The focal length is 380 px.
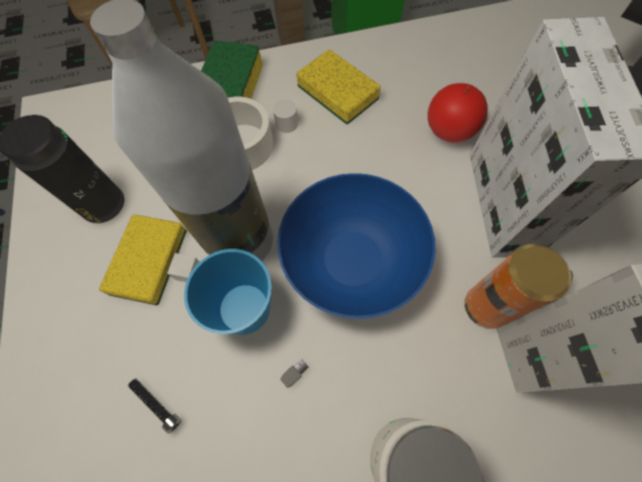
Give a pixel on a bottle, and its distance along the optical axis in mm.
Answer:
[181,135], 261 mm

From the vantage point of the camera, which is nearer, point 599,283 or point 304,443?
point 599,283

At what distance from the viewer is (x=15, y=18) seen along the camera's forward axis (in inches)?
81.52

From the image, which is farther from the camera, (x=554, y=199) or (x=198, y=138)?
(x=554, y=199)

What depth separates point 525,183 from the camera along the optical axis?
1.293ft

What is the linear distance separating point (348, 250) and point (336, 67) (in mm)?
289

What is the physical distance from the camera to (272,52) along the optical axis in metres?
0.633

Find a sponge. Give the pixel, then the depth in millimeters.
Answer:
(338,86), 563 millimeters

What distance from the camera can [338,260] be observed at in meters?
0.481

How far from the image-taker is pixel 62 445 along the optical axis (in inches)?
16.14

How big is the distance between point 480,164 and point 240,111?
340 millimetres

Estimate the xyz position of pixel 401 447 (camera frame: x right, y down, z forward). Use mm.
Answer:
(64, 162, 302)

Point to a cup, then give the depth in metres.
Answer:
(229, 292), 0.468 metres

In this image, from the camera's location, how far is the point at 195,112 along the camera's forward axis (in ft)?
0.854

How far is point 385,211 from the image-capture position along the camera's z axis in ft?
1.585

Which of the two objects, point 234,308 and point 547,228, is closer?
point 547,228

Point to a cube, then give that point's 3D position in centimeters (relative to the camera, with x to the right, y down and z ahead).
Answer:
[182, 267], at (-16.6, 3.2, 45.9)

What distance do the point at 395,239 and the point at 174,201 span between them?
0.885 feet

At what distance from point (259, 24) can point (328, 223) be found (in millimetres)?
1900

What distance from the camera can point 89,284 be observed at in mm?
481

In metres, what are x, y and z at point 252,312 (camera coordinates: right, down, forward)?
(-0.082, 0.086, 0.458)
